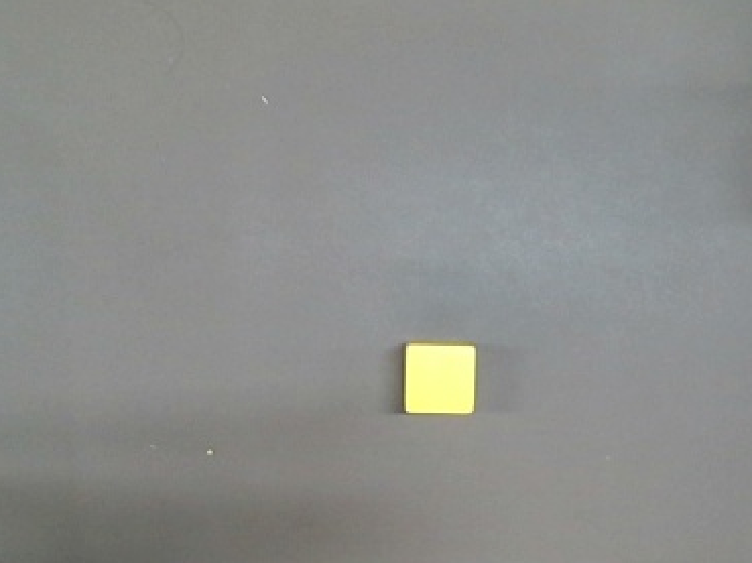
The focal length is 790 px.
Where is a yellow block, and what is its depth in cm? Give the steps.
Location: (440, 368)
Opposite edges: (405, 379), (474, 379)
Span in pixels = 474 - 405 = 69 px
Real span ≈ 5.0 cm
Distance = focal length × real span / span in pixels = 790 × 5.0 / 69 = 57.2 cm
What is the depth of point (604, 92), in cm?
59.8
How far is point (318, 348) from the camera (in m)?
0.613
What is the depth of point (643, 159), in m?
0.602
